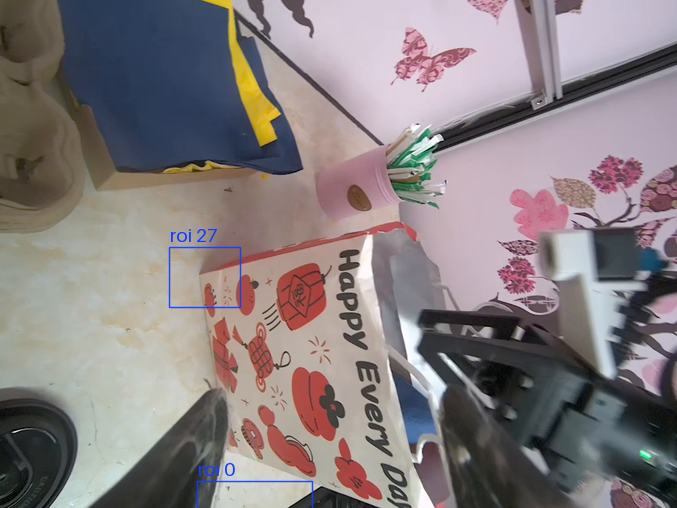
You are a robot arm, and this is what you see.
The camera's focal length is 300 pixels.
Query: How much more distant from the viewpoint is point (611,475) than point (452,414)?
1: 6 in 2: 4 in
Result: 2: 4 in
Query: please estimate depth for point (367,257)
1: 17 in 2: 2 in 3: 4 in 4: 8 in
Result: 4: 8 in
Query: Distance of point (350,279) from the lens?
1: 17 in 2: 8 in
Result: 2: 8 in
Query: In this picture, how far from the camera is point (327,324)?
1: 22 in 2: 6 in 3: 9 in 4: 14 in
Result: 3: 9 in
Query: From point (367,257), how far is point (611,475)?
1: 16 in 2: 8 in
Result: 2: 8 in
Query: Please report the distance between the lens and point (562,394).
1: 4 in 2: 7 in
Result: 2: 7 in
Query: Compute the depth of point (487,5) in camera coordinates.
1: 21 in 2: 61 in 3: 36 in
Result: 1: 21 in
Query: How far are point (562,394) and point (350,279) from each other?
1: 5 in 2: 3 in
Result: 1: 5 in
